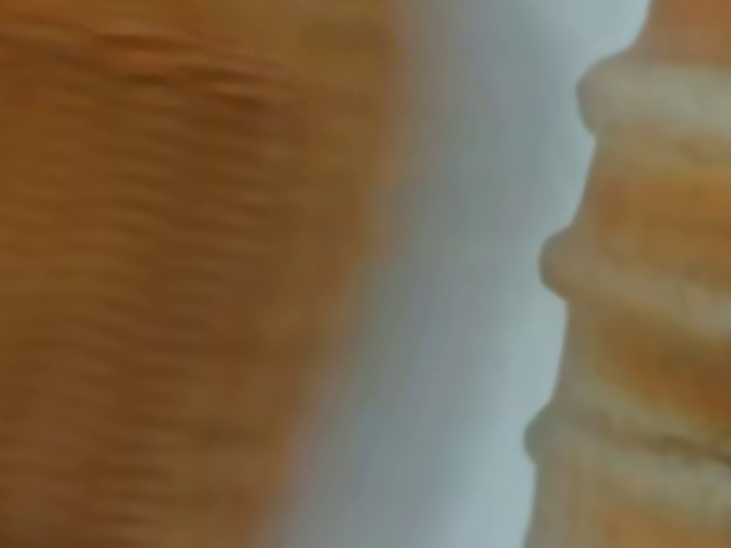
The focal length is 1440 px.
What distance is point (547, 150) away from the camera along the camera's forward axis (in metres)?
0.282

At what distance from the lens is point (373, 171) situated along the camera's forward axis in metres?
0.289

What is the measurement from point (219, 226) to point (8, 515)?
7.7cm

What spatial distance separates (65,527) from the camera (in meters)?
0.303

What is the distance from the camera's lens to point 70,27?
0.299 m

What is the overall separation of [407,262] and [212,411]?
0.050 metres

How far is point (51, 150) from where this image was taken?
0.302 meters

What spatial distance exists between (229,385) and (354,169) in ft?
0.167

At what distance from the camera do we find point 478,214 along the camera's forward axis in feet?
0.938

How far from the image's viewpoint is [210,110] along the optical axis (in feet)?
0.966

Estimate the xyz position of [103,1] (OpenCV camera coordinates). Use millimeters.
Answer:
(-54, -57, 297)

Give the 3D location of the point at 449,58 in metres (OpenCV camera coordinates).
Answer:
(0.017, -0.043, 0.287)

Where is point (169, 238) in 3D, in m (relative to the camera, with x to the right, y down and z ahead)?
(-0.040, -0.007, 0.297)

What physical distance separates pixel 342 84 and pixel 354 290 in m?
0.042

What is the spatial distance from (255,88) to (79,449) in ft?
0.275

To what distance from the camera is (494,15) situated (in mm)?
285

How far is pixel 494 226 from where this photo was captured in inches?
11.22

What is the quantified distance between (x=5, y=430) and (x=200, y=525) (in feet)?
0.157
